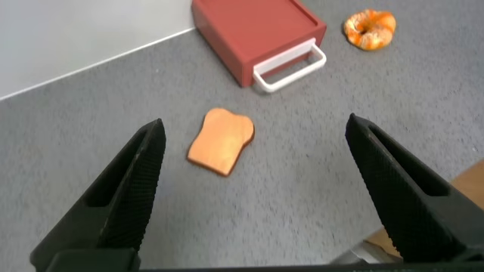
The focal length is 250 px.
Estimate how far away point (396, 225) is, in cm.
8.4
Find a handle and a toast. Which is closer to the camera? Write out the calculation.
Handle: at (308, 46), depth ≈ 49.4 cm
Toast: at (228, 131), depth ≈ 43.5 cm
Comparison: 43.5 < 49.4
Answer: toast
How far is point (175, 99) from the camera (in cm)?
49.6
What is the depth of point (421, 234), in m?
0.072
